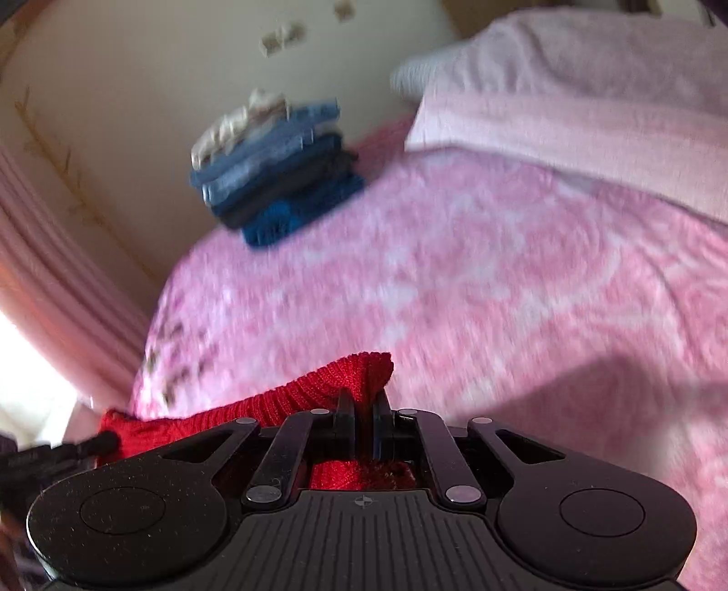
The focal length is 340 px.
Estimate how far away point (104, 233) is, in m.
1.245
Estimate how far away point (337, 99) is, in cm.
140.2
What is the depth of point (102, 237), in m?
1.226
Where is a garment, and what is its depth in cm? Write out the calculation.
Location: (294, 212)
Endpoints: (294, 193), (311, 222)
Size in the image = √((311 − 294)² + (222 − 193)²) = 34 px
Actual size ≈ 5.9 cm
Depth = focal length × actual size / size in the image = 340 × 5.9 / 34 = 59.0 cm
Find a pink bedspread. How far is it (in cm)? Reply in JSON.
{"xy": [559, 306], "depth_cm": 25.1}
